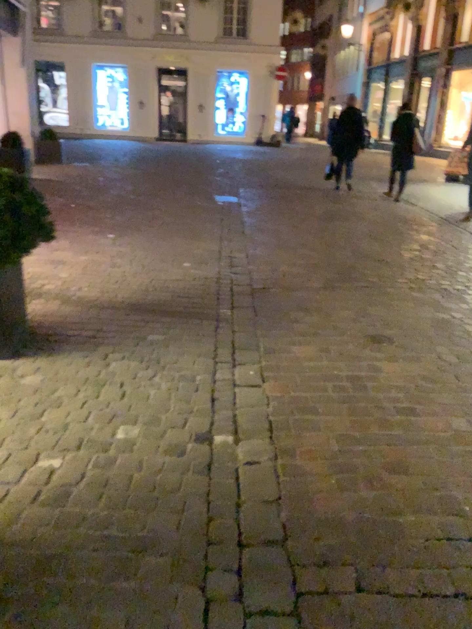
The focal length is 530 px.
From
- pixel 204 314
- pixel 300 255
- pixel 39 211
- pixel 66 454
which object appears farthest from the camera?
pixel 300 255

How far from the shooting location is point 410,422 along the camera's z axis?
2355mm

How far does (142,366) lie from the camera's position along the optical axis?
280 centimetres

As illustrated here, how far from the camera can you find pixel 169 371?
9.08 ft

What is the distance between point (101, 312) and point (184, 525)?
1990 millimetres

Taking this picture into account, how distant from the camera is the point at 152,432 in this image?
2.23 metres

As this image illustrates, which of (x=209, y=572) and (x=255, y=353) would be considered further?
(x=255, y=353)

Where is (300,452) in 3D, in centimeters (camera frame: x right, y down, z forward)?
(26, 59, 214)

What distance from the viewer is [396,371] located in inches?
111

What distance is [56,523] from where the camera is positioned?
1.71 metres

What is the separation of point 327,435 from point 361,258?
299 centimetres

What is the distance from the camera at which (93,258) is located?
4.58 m

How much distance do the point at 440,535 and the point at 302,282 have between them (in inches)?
106

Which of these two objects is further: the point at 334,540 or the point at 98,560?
the point at 334,540

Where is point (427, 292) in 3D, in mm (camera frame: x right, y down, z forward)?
(1488, -117, 4059)

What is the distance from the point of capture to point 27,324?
3.17 meters

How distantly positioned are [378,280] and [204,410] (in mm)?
2412

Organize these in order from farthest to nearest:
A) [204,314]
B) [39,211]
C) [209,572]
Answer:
[204,314] → [39,211] → [209,572]

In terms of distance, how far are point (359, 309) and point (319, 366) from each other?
3.13 ft

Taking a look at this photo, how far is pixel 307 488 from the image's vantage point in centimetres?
193

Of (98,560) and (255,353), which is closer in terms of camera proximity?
(98,560)

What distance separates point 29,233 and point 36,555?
1625 millimetres

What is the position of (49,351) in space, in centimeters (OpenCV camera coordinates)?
(-102, 24, 288)
